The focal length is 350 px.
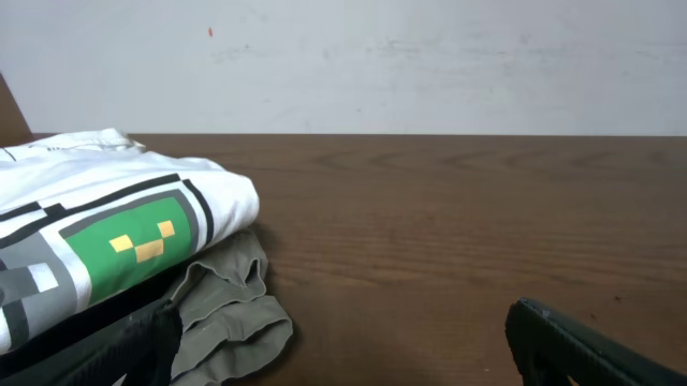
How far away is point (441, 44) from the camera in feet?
1.743

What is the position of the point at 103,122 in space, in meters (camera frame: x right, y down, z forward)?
(-0.434, -0.127, 0.618)

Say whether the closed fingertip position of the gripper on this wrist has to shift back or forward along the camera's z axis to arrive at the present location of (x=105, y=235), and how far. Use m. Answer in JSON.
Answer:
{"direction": "forward", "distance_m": 0.088}

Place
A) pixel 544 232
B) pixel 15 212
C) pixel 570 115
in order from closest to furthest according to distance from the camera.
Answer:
pixel 15 212 < pixel 544 232 < pixel 570 115

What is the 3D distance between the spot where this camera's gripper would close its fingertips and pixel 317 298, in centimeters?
22.2

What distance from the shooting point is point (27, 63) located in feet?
1.856

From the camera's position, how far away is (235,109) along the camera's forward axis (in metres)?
0.599

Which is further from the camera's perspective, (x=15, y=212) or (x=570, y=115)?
(x=570, y=115)

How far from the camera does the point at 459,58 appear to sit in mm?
542

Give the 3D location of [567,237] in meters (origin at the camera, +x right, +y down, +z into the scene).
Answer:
(0.244, 0.048, 0.382)

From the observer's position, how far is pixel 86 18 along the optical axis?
1.736ft

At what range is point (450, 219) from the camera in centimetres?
40.9

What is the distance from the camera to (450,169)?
511 mm

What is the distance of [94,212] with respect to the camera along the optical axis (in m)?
0.193

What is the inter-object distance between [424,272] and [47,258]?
0.923 ft

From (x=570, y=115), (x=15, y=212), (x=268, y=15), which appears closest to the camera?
(x=15, y=212)

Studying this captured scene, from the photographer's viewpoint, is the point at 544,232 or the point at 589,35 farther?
the point at 589,35

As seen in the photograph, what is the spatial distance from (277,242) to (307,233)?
1.37 inches

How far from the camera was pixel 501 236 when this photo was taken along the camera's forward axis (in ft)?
1.255

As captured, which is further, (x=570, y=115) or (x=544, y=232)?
(x=570, y=115)

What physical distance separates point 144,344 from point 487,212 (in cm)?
40.5

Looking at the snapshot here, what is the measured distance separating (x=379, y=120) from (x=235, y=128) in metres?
0.254

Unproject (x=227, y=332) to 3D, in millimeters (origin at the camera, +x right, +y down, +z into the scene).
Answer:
(-73, 86, 215)

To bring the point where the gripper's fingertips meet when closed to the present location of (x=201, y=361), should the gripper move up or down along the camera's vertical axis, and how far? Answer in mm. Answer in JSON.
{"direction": "down", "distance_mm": 66}

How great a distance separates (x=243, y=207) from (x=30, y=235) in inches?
4.72

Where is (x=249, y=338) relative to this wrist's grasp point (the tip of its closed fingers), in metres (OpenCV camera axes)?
(-0.062, 0.061, 0.132)

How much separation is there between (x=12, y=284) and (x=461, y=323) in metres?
0.285
